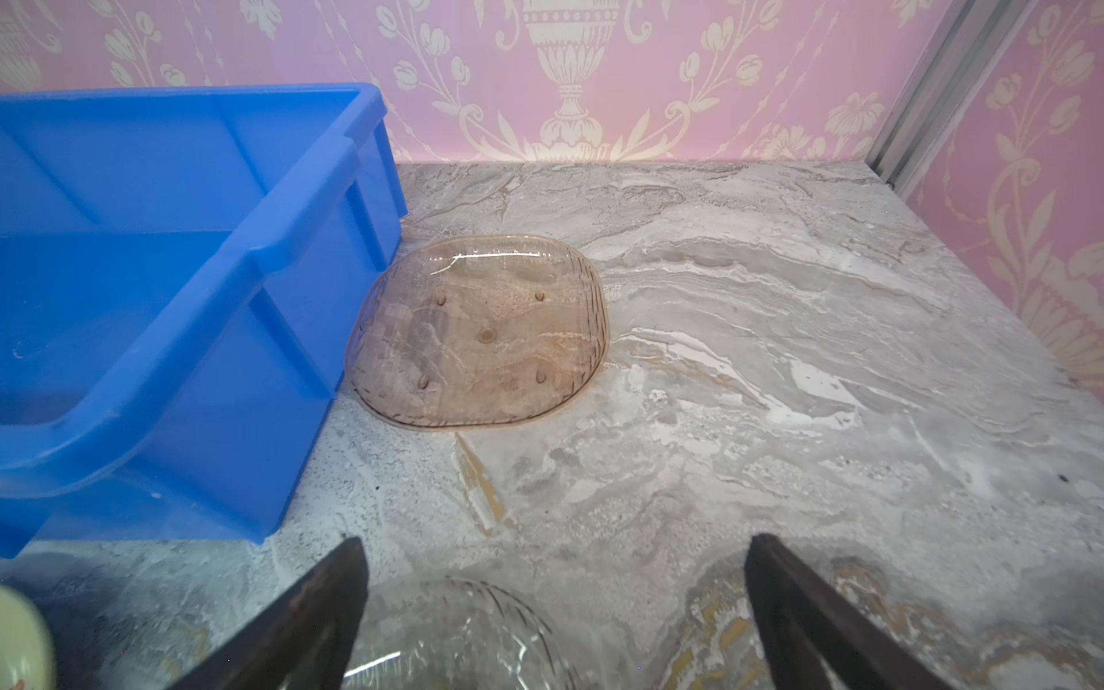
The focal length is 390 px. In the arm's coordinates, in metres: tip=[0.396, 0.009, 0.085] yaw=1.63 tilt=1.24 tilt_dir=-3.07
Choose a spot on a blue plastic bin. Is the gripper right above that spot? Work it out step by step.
Blue plastic bin: at (201, 214)
Where the gripper would land: (556, 623)
Offset right in the picture ≈ -0.272 m
Offset up in the picture ≈ 0.248 m
Picture right, in the arm's axes = (cos(yaw), sin(yaw)) = (cos(1.63), sin(1.63)) = (-0.059, 0.998)
Picture up, in the arm's axes = (-sin(yaw), cos(yaw)) = (-0.998, -0.059)
Move = offset right * picture right + offset up * picture up = -0.272 * (-0.059, 0.998) + 0.248 * (-0.998, -0.059) = (-0.231, -0.286) m
Goal = tip + move = (0.396, 0.009) + (-0.231, -0.286) = (0.165, -0.277) m
Length of the move = sqrt((-0.231)^2 + (-0.286)^2) = 0.368 m
Lined up (within 0.02 m)? 0.368 >= 0.02, so no
